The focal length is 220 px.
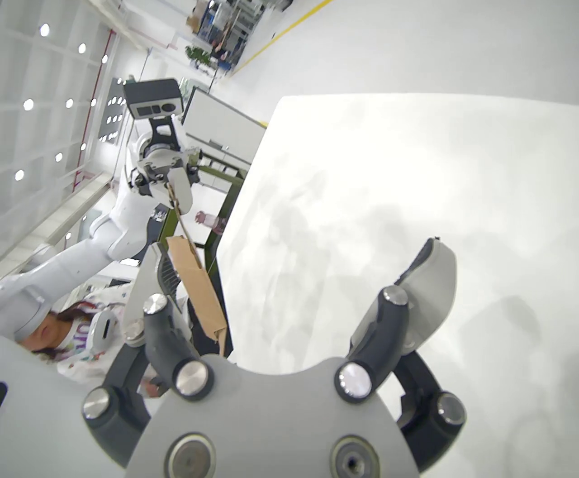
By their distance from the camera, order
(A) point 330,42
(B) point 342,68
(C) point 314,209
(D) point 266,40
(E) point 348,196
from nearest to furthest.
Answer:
(E) point 348,196
(C) point 314,209
(B) point 342,68
(A) point 330,42
(D) point 266,40

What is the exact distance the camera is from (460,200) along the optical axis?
19.8 centimetres

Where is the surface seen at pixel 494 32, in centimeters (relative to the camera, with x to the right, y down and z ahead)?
(82.9, -75.8, 75.1)

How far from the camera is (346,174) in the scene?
0.343m

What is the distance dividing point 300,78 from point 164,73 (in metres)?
5.298

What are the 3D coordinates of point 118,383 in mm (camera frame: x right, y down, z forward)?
(-54, 52, 65)

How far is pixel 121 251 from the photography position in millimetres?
522

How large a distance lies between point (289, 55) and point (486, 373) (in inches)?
125.66

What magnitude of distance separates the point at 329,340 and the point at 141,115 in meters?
0.388

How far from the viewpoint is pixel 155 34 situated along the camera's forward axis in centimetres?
489.2

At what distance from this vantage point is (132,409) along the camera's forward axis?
0.061 meters

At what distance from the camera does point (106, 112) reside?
540.7 cm

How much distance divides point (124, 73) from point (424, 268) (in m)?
7.824

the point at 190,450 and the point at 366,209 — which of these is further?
the point at 366,209

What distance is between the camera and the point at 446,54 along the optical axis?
3.003 feet

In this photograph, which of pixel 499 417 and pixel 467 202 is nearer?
pixel 499 417

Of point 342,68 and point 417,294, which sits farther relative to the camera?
point 342,68

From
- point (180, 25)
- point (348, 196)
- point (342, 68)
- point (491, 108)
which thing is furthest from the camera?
point (180, 25)

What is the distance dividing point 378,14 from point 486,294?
2001 mm

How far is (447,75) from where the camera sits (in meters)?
0.893

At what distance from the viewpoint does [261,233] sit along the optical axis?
1.807ft

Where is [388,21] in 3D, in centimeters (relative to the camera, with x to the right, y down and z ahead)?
(65.3, -129.0, 129.6)

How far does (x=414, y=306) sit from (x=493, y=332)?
0.482 ft
